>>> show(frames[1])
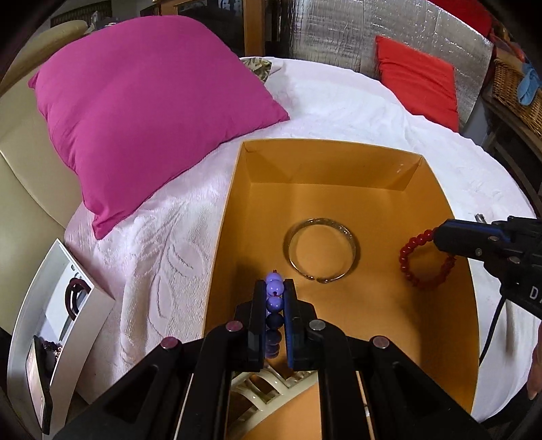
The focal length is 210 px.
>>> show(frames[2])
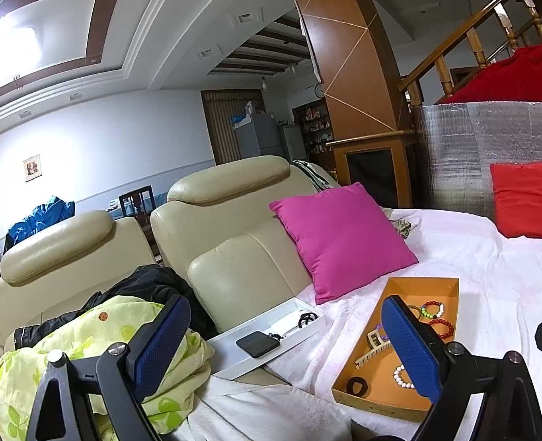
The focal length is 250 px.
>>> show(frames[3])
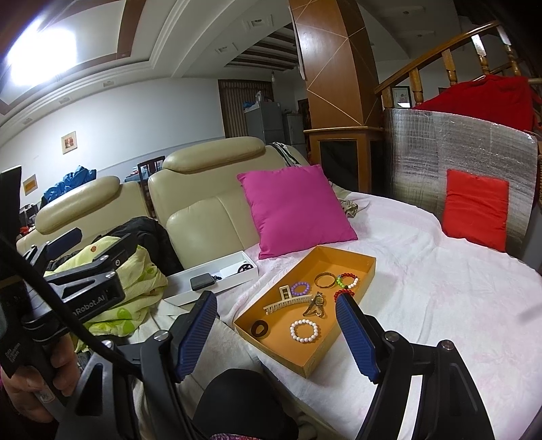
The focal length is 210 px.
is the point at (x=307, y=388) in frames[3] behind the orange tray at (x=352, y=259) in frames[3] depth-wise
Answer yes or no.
No.
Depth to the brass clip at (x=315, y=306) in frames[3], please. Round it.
Approx. 19 inches.
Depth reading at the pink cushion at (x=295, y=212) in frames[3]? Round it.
Approx. 29 inches.
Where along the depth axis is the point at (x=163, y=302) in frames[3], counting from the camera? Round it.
Approx. 20 inches.
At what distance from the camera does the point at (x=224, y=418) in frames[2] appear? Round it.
Approx. 13 inches.
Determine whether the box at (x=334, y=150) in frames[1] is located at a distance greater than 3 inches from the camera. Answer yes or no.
Yes.
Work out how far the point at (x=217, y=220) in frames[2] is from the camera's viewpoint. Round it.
Approx. 32 inches.
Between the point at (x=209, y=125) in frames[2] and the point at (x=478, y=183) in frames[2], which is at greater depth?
The point at (x=209, y=125) in frames[2].
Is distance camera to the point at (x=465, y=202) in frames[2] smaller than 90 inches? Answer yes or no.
Yes.
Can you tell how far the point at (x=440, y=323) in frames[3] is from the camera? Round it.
Approx. 14 inches.
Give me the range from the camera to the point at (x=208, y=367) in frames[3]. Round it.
Approx. 16 inches.
